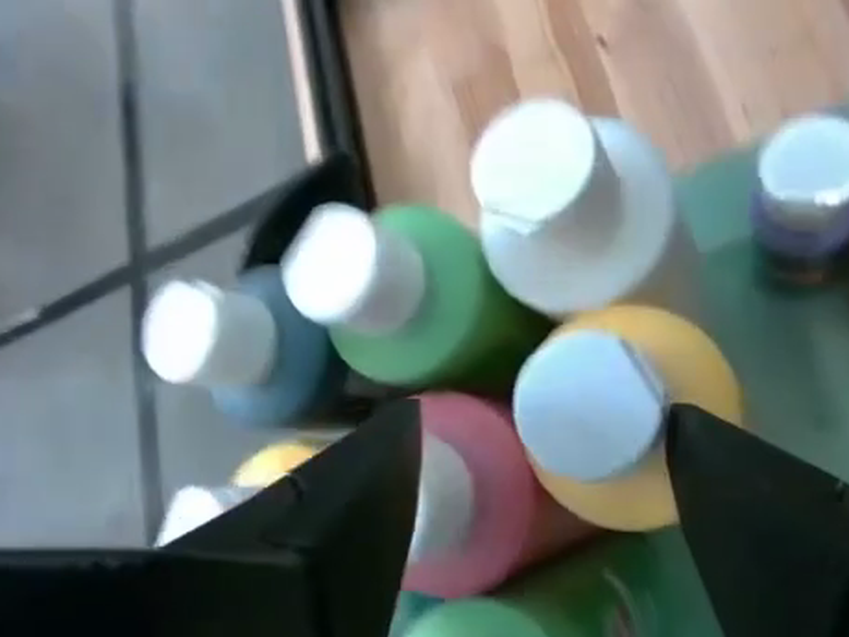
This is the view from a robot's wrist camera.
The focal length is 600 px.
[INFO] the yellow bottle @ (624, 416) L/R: right
